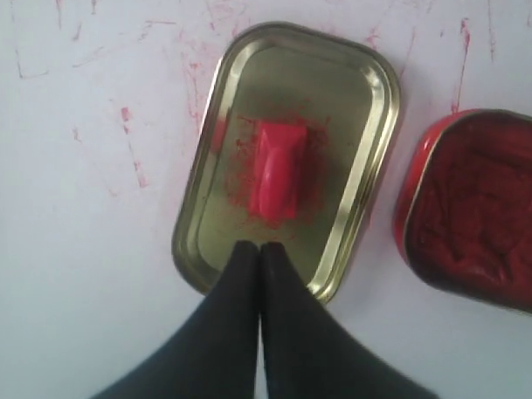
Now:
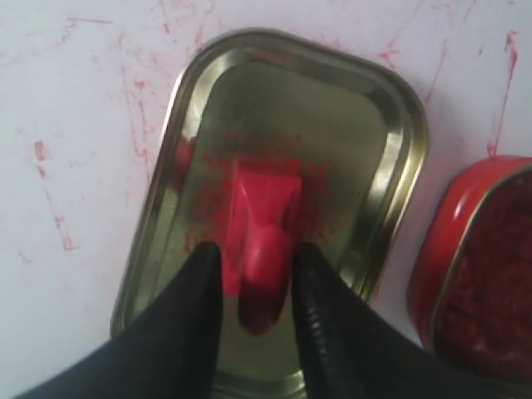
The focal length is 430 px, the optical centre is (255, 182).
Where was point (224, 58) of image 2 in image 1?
[252, 44]
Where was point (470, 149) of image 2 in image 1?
[437, 108]
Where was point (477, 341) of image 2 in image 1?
[446, 258]
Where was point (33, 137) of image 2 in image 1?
[121, 104]
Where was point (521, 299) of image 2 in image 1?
[482, 224]
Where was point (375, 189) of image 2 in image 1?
[364, 139]
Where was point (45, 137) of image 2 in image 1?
[129, 104]
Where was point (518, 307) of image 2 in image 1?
[480, 230]
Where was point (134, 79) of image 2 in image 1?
[189, 62]
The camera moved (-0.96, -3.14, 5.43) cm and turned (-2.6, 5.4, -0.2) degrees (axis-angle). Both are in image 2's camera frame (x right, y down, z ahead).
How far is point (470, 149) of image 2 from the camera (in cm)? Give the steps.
In image 1: (437, 108)
Lens distortion: small
Corrected for the turn = (437, 108) rotated by (2.6, -5.4, 0.2) degrees = (393, 91)
Shift in x = 393 - 470 = -77 px
Pixels from centre = 393 - 255 = 138 px
Depth = (focal length * move right - pixels from centre * move ahead) / shift = (430 * (-0.96) - 138 * 5.43) / (-77) = (-412.8 - 749.34) / (-77) = -1162.14 / (-77) = 15.1 cm
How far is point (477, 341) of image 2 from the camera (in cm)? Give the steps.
In image 1: (446, 258)
Lens distortion: small
Corrected for the turn = (446, 258) rotated by (2.6, -5.4, 0.2) degrees = (398, 236)
Shift in y = 236 - 341 = -105 px
Pixels from centre = 236 - 182 = 54 px
Depth = (focal length * move down - pixels from centre * move ahead) / shift = (430 * (-3.14) - 54 * 5.43) / (-105) = (-1350.2 - 293.22) / (-105) = -1643.42 / (-105) = 15.7 cm
